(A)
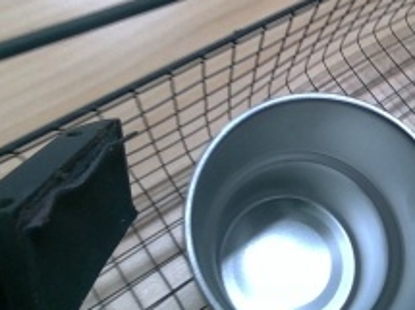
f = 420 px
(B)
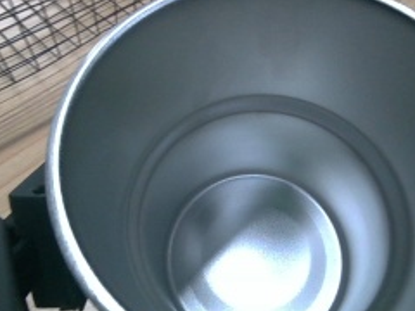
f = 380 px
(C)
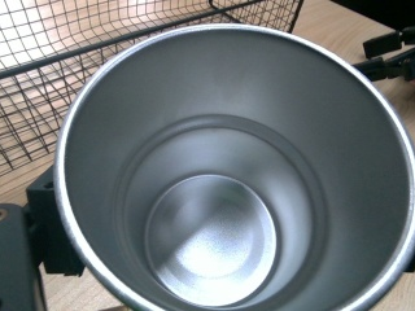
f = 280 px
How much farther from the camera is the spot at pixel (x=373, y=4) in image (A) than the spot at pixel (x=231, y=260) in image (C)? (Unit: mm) 143
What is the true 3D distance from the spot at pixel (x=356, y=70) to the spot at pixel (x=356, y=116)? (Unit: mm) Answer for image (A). 114
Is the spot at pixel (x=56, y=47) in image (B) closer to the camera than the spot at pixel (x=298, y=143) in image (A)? Nope
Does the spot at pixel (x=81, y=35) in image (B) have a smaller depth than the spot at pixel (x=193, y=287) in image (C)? Nope
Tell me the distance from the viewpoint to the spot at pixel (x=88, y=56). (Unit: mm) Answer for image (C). 308
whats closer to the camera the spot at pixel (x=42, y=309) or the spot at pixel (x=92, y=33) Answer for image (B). spot at pixel (x=42, y=309)
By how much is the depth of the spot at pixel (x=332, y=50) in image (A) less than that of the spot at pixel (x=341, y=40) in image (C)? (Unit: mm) 173
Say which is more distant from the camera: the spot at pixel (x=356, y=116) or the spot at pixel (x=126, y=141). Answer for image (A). spot at pixel (x=126, y=141)
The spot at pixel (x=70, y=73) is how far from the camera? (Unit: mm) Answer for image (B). 216
